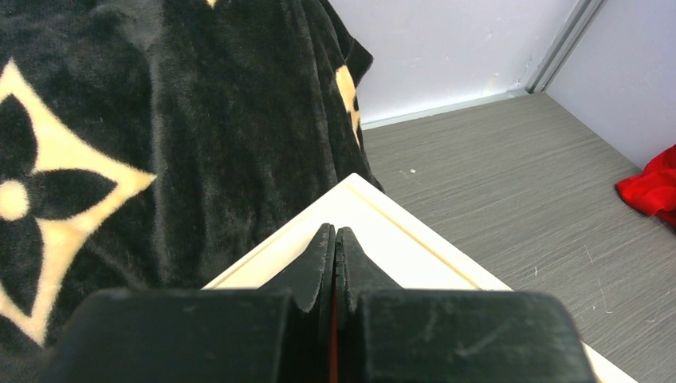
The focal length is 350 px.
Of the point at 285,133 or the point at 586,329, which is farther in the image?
the point at 586,329

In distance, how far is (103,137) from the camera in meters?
0.220

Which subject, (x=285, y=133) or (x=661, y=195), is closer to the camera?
(x=285, y=133)

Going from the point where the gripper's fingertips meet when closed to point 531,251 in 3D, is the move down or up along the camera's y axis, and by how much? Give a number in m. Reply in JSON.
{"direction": "down", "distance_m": 0.057}

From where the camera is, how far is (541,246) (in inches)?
17.76

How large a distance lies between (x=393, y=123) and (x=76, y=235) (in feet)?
1.482

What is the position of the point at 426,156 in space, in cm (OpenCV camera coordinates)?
(13.3, -5.6, 52.1)

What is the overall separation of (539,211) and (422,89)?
0.267m

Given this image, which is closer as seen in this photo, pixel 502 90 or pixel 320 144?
pixel 320 144

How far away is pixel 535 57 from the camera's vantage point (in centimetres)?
65.6

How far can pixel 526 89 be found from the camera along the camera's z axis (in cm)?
71.5

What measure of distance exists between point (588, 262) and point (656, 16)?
16.13 inches

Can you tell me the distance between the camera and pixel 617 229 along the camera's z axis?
488 millimetres

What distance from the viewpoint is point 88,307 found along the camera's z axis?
3.3 centimetres

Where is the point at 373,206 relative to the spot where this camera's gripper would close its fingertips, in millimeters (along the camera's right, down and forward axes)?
(19, -12, 14)

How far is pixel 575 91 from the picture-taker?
0.667 m

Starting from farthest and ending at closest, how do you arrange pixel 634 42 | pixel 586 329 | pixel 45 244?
pixel 634 42 > pixel 586 329 > pixel 45 244

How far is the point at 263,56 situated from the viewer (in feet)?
0.865

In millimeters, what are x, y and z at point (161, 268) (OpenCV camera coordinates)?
(-123, 52, 239)

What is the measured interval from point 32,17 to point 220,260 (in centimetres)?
21.2

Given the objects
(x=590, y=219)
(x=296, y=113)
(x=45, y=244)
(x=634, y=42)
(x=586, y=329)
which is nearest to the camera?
(x=45, y=244)

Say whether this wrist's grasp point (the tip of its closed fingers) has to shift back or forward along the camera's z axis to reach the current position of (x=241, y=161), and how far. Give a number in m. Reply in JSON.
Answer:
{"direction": "forward", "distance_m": 0.099}

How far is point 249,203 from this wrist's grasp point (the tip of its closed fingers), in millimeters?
124

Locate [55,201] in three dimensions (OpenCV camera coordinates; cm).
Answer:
(-17.3, 0.5, 20.9)

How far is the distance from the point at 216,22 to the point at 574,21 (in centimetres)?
65.8

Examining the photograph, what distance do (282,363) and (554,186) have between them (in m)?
0.596

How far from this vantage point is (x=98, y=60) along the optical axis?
0.755 ft
